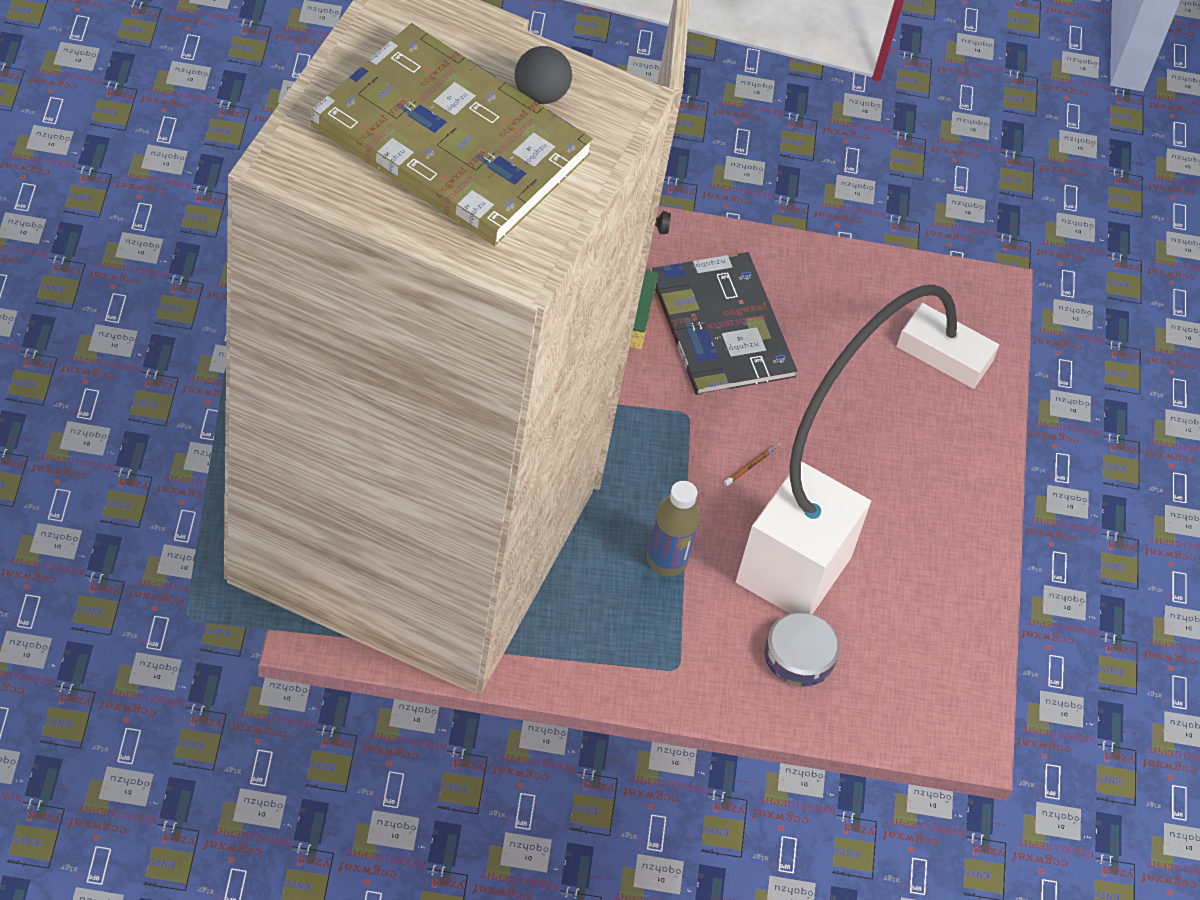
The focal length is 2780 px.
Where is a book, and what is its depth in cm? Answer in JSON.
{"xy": [452, 133], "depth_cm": 267.6}
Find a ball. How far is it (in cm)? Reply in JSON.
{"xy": [543, 74], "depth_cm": 269.8}
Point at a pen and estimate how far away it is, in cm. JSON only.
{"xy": [751, 464], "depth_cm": 340.3}
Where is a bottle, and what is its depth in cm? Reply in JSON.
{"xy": [674, 530], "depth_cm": 322.4}
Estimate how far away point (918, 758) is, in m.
3.202
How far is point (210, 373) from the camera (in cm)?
443.3
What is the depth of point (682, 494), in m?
3.199
